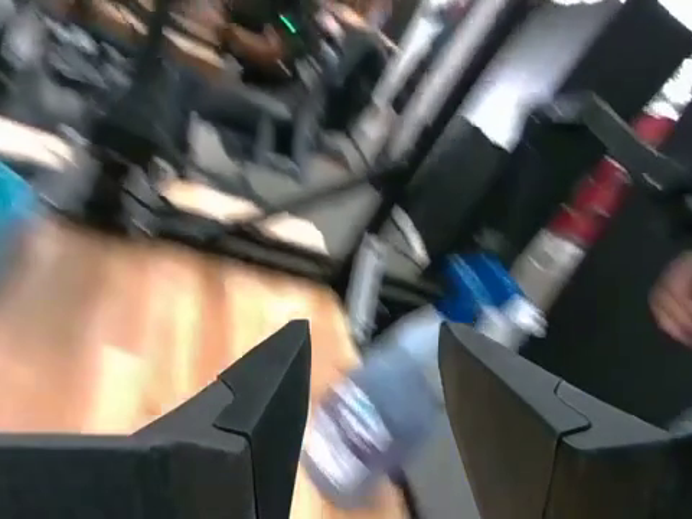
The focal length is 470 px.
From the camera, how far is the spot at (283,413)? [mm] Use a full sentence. The distance between the lens and the spot at (283,413) is 72 mm.
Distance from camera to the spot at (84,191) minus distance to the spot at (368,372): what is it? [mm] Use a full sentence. Seen from the camera, the spot at (84,191) lies further off than the spot at (368,372) by about 147 mm.
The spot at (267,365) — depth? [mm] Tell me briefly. The depth of the spot at (267,365) is 79 mm.
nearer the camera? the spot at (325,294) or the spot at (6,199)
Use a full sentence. The nearer to the camera, of the spot at (325,294) and the spot at (6,199), is the spot at (6,199).
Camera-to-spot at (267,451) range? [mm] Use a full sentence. From where the picture was taken, the spot at (267,451) is about 63 mm away.
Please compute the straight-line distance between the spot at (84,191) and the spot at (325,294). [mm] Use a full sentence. From the spot at (84,191) to the spot at (325,294) it is 369 mm.
